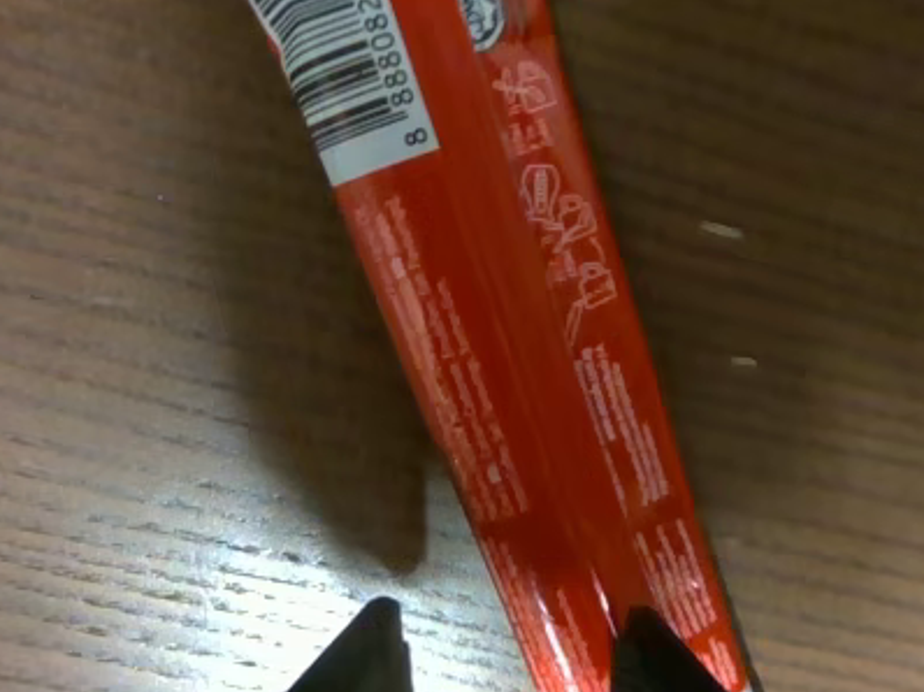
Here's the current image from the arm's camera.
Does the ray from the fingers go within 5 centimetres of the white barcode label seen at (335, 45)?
no
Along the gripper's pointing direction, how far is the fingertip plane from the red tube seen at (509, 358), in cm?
0.9 centimetres
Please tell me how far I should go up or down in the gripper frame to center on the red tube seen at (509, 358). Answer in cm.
3.6 centimetres up
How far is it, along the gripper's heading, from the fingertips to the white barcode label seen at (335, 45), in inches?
0.6 inches
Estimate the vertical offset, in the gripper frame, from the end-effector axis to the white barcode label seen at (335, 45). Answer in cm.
6.9 centimetres up
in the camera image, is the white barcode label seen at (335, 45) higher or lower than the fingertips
higher
